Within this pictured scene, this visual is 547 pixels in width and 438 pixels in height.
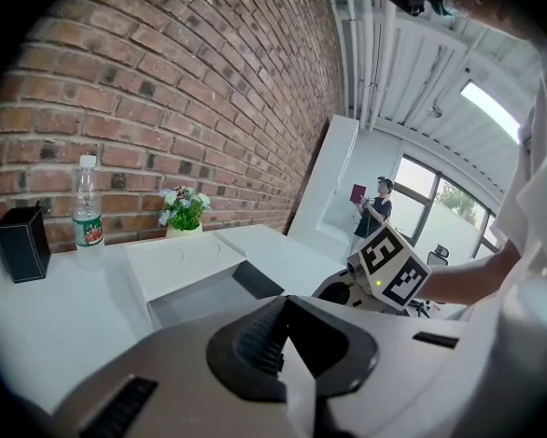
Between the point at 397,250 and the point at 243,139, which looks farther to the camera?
the point at 243,139

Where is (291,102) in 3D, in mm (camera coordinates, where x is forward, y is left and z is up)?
(671, -94, 663)

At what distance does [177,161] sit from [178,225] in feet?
0.650

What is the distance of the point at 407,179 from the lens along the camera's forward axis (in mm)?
1901

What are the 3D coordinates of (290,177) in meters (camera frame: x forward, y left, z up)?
(1.082, -0.134, 0.325)

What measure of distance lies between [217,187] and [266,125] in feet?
1.243

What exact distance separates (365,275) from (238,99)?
0.637 m

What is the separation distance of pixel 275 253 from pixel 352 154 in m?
2.327

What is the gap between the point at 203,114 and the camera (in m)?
0.363

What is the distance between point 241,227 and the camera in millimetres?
737

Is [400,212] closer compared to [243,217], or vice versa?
[243,217]

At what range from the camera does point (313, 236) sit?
4.226 feet

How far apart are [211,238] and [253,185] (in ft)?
1.448

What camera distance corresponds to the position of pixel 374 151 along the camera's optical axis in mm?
1912

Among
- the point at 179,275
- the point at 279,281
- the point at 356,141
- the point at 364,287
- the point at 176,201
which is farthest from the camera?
the point at 356,141

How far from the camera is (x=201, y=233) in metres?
0.372

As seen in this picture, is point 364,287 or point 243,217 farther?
point 243,217

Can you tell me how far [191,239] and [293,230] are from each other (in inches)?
43.52

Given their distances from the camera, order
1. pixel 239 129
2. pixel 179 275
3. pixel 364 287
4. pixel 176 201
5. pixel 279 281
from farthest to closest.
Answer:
pixel 239 129
pixel 279 281
pixel 176 201
pixel 179 275
pixel 364 287

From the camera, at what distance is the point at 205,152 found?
17.28 inches

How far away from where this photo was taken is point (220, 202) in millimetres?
599

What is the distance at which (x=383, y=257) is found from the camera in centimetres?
13.2

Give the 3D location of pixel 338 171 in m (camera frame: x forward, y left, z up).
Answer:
(1.147, -0.570, 0.430)
